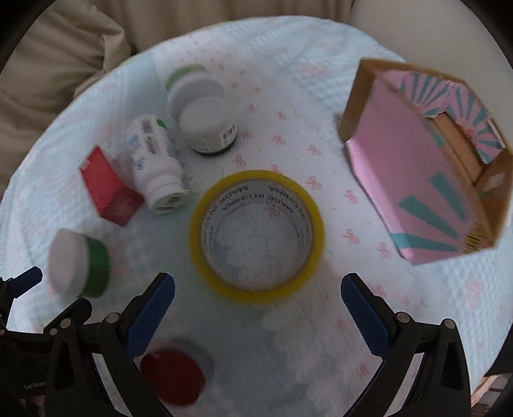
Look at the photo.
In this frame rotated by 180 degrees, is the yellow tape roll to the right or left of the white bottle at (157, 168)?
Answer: left
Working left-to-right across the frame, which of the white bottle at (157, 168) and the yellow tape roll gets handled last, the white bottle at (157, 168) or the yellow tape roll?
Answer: the yellow tape roll
